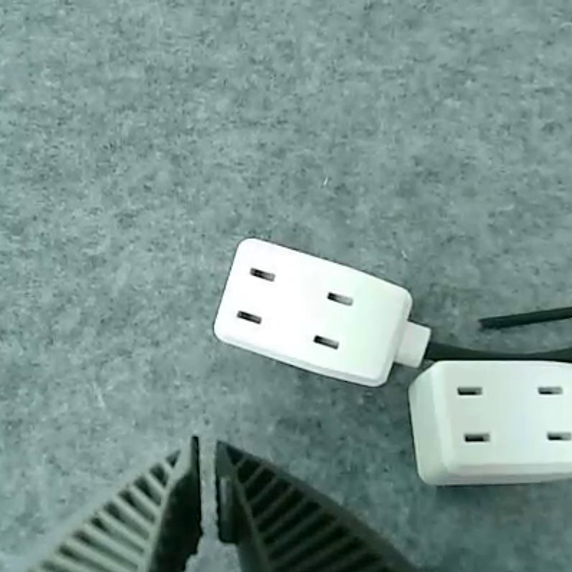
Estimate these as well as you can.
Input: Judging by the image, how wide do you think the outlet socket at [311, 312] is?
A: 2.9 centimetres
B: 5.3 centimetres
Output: A
